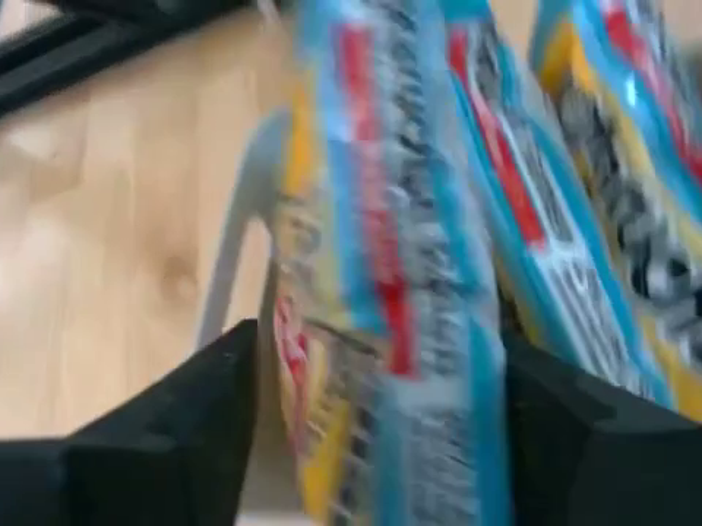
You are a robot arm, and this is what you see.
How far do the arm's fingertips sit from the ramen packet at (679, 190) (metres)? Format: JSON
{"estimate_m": 0.074}
